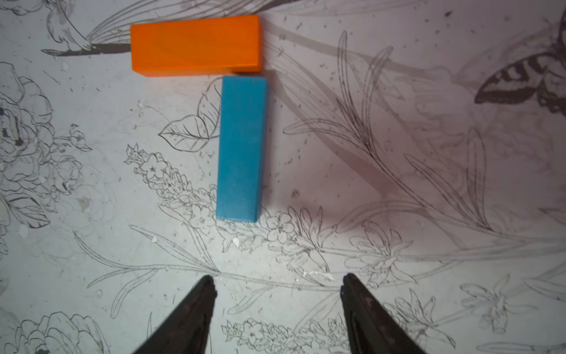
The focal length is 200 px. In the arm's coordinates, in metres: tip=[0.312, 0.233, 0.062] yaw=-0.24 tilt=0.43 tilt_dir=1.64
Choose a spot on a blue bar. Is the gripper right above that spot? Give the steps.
Blue bar: at (244, 105)
Spot straight below the gripper: (289, 242)
Gap right in the picture ≈ -0.029 m
Gap up in the picture ≈ 0.090 m
Picture right, in the arm's axes = (cos(yaw), sin(yaw)) = (cos(-0.24), sin(-0.24)) = (0.971, -0.238)
Picture up, in the arm's axes = (-sin(yaw), cos(yaw)) = (0.238, 0.971)
Move = gap right × picture right + gap up × picture up = -0.029 × (0.971, -0.238) + 0.090 × (0.238, 0.971) = (-0.007, 0.094) m
Target = tip + move = (0.312, 0.233) + (-0.007, 0.094) = (0.305, 0.327) m
Distance to move = √((-0.007)² + 0.094²) = 0.094 m
Lined up (within 0.02 m)? 0.094 ≥ 0.02, so no
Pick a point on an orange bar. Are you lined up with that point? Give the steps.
Orange bar: at (211, 46)
Spot straight below the gripper: (289, 242)
Gap right in the picture ≈ -0.050 m
Gap up in the picture ≈ 0.126 m
Picture right, in the arm's axes = (cos(yaw), sin(yaw)) = (cos(-0.24), sin(-0.24)) = (0.971, -0.238)
Picture up, in the arm's axes = (-sin(yaw), cos(yaw)) = (0.238, 0.971)
Move = gap right × picture right + gap up × picture up = -0.050 × (0.971, -0.238) + 0.126 × (0.238, 0.971) = (-0.019, 0.134) m
Target = tip + move = (0.312, 0.233) + (-0.019, 0.134) = (0.293, 0.367) m
Distance to move = √((-0.019)² + 0.134²) = 0.135 m
Lined up (within 0.02 m)? 0.135 ≥ 0.02, so no
